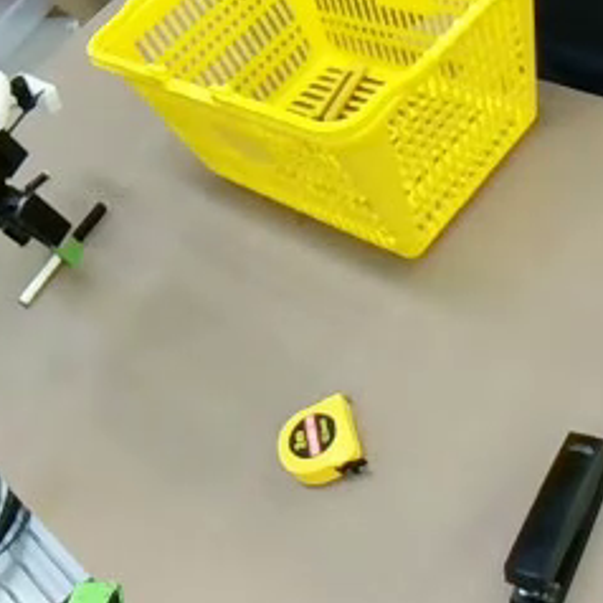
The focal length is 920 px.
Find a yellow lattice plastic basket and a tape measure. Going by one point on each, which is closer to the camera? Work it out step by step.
Yellow lattice plastic basket: at (335, 49), depth ≈ 94.4 cm
Tape measure: at (320, 442), depth ≈ 66.1 cm
Compare the depths: 66.1 < 94.4
Answer: tape measure
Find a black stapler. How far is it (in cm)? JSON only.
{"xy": [545, 556], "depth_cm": 54.0}
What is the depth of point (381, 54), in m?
0.902
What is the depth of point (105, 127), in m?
1.046
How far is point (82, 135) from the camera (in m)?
1.058
